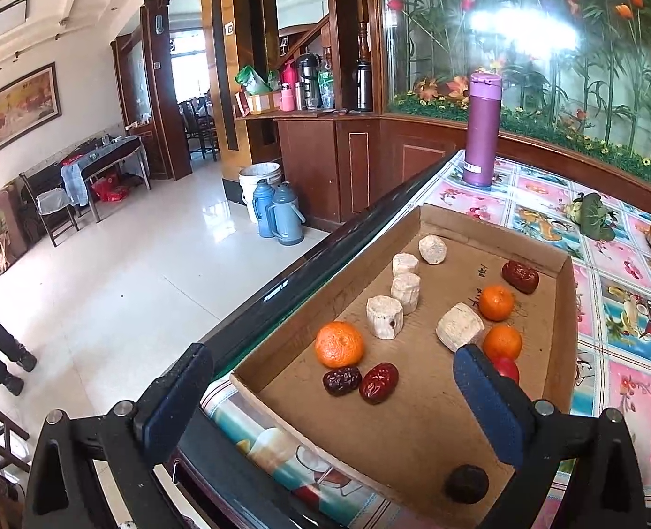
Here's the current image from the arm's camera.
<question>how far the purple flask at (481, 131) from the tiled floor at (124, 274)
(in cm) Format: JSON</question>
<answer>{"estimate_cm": 208.8}</answer>
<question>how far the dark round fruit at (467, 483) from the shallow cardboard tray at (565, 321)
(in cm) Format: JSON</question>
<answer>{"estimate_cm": 17.3}</answer>
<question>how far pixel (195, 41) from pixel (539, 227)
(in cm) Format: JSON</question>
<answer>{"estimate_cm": 606.8}</answer>
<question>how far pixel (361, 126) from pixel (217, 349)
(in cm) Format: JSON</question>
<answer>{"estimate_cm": 143.7}</answer>
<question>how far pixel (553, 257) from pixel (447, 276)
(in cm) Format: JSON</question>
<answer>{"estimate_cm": 13.8}</answer>
